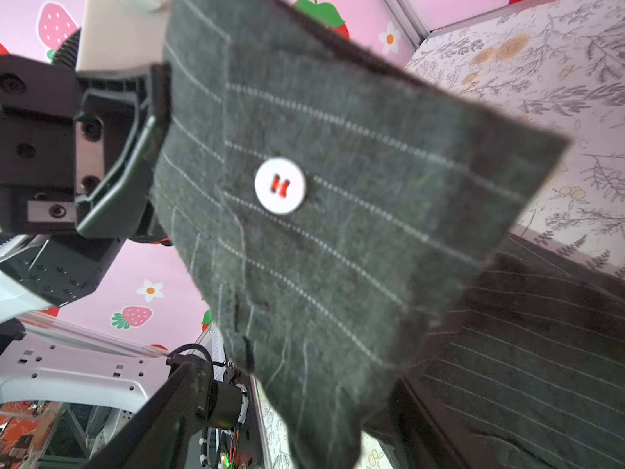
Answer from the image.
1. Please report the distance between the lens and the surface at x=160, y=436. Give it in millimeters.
59
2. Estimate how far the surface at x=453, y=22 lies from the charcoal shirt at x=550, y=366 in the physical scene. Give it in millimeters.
615
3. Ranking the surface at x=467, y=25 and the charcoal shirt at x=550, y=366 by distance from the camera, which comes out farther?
surface at x=467, y=25
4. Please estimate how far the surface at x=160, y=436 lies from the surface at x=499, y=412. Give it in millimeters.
260
